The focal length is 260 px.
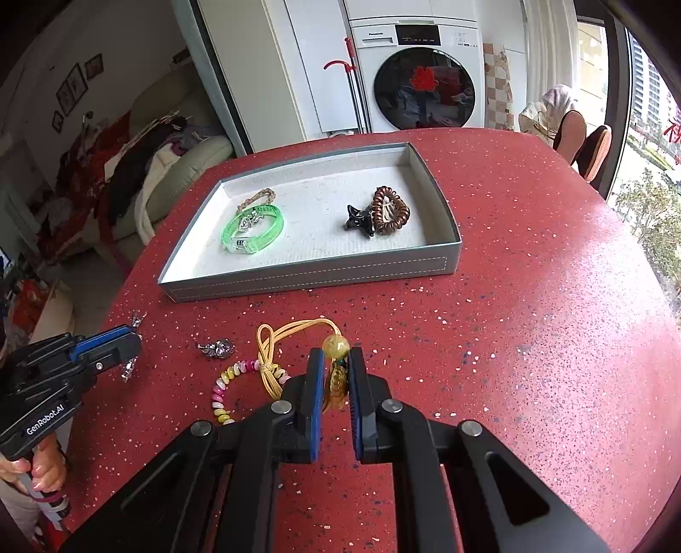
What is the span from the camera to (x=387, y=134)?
1.390 feet

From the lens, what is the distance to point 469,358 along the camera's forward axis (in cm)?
16.0

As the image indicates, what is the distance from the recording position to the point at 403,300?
201mm

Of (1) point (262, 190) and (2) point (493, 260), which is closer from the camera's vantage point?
(2) point (493, 260)

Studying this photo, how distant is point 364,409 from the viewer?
7.3cm

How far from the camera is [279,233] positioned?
0.906 ft

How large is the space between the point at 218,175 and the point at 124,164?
2.701ft

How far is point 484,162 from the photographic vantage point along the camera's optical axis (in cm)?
31.0

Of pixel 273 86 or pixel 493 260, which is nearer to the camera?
pixel 493 260

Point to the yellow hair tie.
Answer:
(267, 351)

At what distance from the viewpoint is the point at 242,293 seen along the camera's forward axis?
235 mm

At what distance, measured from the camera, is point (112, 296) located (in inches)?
50.17

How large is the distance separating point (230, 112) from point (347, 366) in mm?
1210

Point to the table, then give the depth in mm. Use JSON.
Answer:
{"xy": [531, 340], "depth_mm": 153}

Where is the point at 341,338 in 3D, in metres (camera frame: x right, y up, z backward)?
(0.004, -0.023, -0.126)

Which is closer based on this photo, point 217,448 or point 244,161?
point 217,448

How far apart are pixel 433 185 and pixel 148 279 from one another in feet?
1.268

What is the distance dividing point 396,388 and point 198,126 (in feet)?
4.756

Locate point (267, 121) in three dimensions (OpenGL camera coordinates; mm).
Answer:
(-279, 716, -915)
